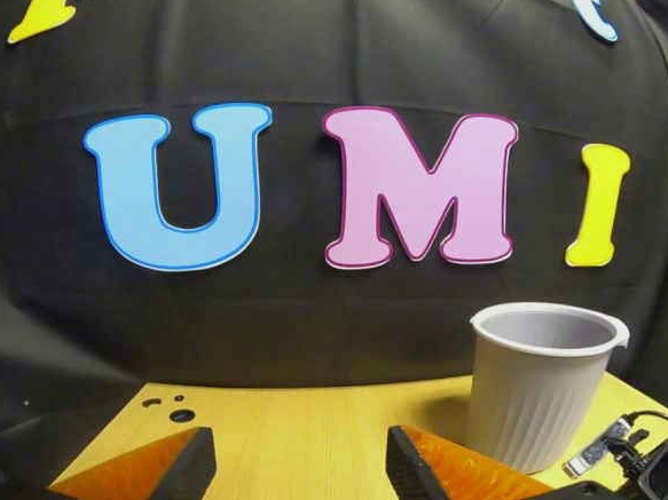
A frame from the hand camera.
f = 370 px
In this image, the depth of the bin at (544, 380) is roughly 317 mm.
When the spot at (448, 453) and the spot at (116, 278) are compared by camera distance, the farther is the spot at (116, 278).
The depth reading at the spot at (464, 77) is 474 mm.
